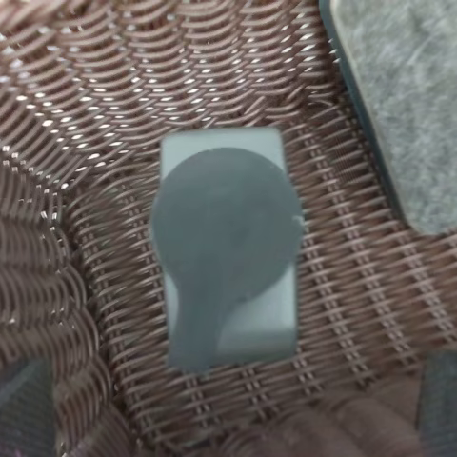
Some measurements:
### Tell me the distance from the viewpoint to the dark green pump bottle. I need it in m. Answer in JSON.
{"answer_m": 0.123}

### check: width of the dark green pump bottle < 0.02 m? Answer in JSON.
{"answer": false}

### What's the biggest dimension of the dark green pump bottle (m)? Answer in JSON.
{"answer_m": 0.064}

